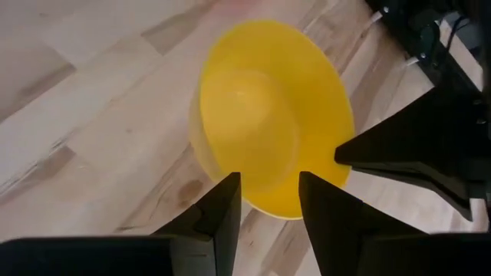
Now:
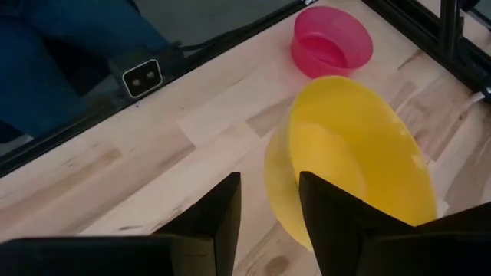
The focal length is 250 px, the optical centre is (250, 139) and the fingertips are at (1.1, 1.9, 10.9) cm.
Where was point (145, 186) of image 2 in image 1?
[8, 120]
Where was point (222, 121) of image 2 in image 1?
[109, 34]
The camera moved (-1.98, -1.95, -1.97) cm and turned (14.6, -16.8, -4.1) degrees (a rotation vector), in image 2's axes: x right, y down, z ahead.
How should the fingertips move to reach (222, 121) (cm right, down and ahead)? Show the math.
In image 1: (109, 34)
Lens distortion: small
Corrected for the turn = (109, 34) rotated by (-14.6, 16.8, 4.1) degrees = (204, 104)
Parallax in x = 204 - 222 = -18 px
Pixels from centre = 204 - 250 = -46 px
Depth = (focal length * move right - pixels from centre * move ahead) / parallax = (250 * (-1.98) - (-46) * (-1.97)) / (-18) = (-495 - 90.62) / (-18) = -585.62 / (-18) = 32.5 cm
Right of the camera = (x - centre x) * depth / focal length = (222 - 250) * 32.5 / 250 = -3.6 cm
Down from the camera = (y - centre y) * depth / focal length = (121 - 139) * 32.5 / 250 = -2.3 cm
Offset = (right, down, depth) - fingertips = (-3.6, -2.3, 32.5) - (1.1, 1.9, 10.9) = (-4.7, -4.2, 21.6) cm
Between the fingers? no
